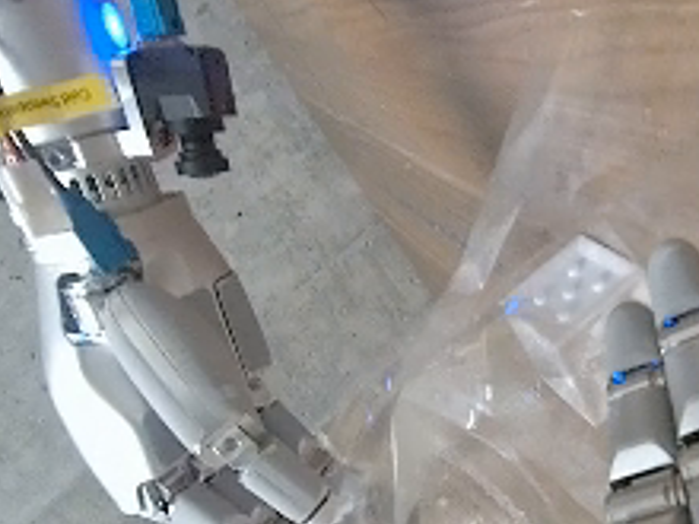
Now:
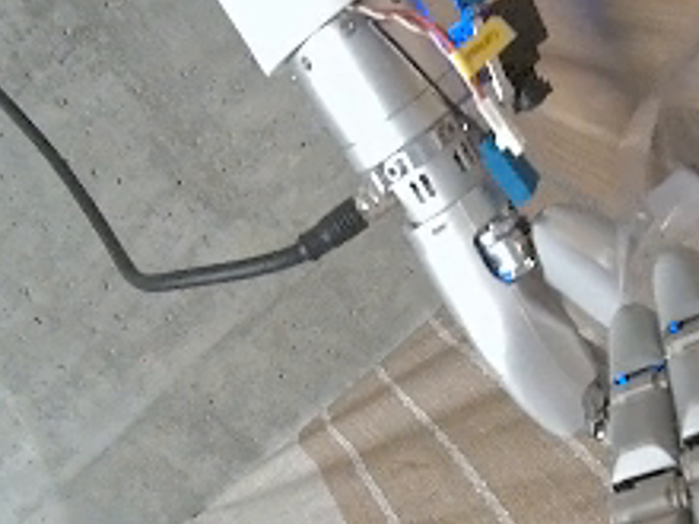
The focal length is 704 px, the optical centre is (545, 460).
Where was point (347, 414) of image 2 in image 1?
hidden
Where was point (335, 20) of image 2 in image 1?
moved
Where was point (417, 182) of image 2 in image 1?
moved
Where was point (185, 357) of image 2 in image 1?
hidden
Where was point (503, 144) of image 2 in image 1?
moved
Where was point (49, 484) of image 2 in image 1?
out of view
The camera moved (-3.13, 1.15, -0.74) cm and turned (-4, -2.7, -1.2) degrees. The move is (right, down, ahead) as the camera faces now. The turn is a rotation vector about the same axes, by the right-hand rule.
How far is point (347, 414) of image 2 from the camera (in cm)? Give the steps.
Match in image 1: hidden, so can't triangulate
Estimated depth ≈ 106.2 cm
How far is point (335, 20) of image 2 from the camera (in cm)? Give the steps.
Match in image 1: it moved, so can't triangulate
Estimated depth ≈ 25.8 cm
